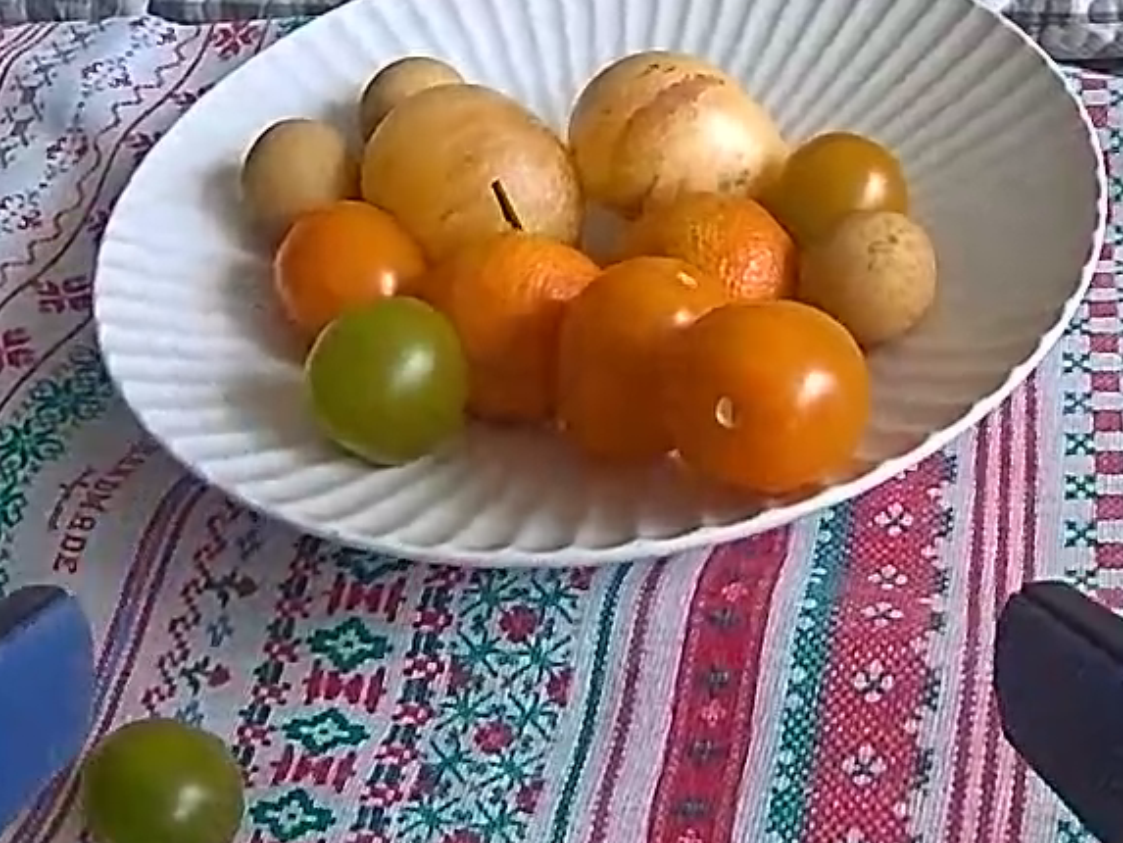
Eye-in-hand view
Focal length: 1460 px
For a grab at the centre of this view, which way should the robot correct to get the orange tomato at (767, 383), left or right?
right

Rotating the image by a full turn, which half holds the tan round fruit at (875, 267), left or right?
right

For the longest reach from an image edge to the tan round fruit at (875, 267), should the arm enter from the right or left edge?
left

